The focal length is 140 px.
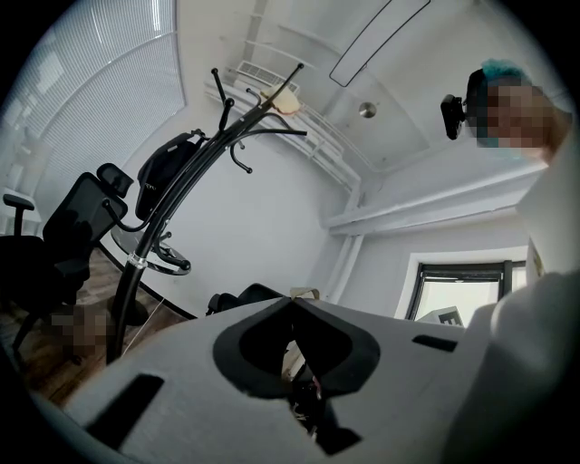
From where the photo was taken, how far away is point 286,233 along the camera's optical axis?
1.832m

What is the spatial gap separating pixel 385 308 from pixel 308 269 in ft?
3.527

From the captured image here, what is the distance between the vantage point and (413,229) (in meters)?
1.162

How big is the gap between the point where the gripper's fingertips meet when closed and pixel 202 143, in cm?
49.8

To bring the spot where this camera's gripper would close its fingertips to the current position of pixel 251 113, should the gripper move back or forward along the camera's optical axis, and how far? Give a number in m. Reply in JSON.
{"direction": "forward", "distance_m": 0.228}

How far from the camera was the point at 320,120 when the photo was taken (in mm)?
1649

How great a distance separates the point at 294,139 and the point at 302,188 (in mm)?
743

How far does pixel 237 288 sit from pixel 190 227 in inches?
36.73

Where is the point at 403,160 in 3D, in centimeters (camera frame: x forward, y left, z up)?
(155.4, -168.4, 103.4)

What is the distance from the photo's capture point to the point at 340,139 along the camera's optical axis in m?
1.757

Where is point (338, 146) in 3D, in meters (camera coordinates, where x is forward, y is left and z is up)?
(1.759, -0.706, 1.233)

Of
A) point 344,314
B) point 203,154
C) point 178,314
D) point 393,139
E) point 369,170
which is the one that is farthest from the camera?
point 369,170

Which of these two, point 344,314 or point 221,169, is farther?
point 221,169

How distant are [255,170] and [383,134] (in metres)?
1.925

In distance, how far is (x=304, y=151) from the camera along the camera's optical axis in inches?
72.67

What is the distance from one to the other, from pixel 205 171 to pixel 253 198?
1.502 metres

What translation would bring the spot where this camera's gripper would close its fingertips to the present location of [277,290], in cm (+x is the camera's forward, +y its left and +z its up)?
(157.9, 17.0, -73.0)

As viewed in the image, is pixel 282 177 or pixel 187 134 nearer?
pixel 187 134

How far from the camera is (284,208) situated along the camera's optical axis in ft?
6.135

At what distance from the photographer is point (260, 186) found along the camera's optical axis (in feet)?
5.941

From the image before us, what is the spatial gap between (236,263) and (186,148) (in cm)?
144.0

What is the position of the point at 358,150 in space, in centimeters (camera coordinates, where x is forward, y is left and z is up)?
(181.5, -105.5, 123.2)

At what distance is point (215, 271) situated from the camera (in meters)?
1.468

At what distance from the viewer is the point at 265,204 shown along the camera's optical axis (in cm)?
178.8

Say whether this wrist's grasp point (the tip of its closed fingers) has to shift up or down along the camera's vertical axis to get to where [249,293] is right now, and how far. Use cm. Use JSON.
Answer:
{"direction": "down", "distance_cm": 28.5}

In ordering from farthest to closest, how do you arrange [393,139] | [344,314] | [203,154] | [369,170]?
1. [369,170]
2. [393,139]
3. [203,154]
4. [344,314]

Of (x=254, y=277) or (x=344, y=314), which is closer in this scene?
(x=344, y=314)
